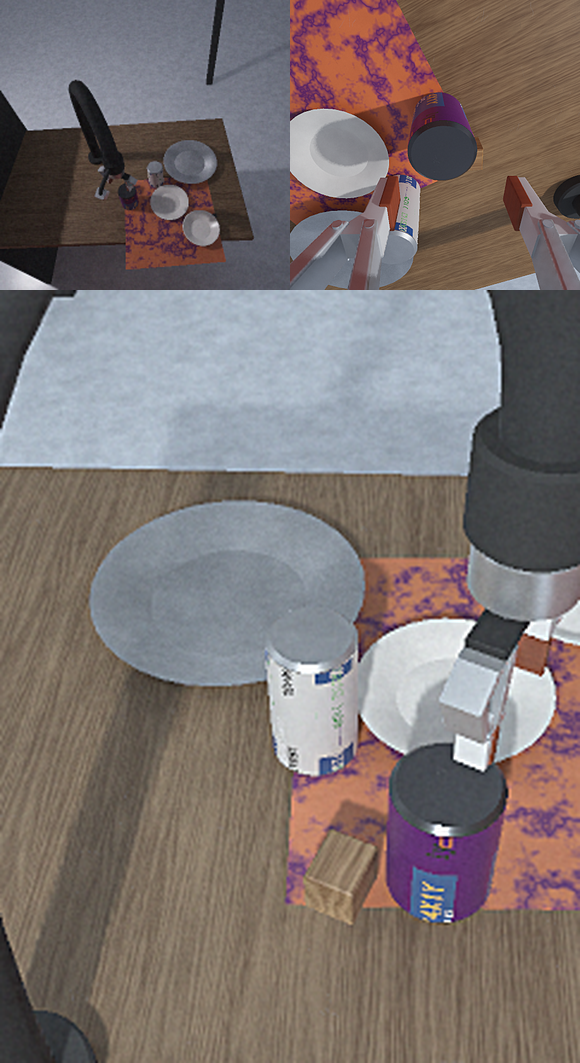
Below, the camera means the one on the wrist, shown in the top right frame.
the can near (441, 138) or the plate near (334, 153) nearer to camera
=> The can
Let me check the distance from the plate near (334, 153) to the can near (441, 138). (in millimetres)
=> About 209 mm
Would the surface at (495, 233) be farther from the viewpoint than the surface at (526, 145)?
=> Yes
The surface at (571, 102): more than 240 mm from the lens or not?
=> Yes
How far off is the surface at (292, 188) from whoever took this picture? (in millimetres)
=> About 385 mm
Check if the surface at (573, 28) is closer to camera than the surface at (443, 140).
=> No
